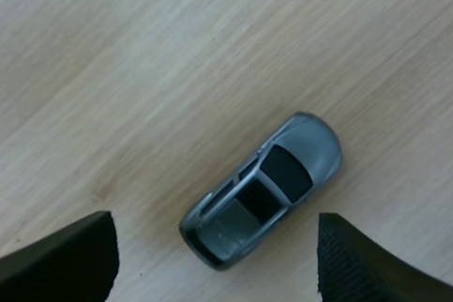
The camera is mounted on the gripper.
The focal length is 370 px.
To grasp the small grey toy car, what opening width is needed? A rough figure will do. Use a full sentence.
For the small grey toy car, the width is 2 cm.
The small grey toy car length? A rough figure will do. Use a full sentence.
The length of the small grey toy car is about 6 cm.
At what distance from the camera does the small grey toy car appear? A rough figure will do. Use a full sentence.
The small grey toy car appears at a camera distance of 12 cm.
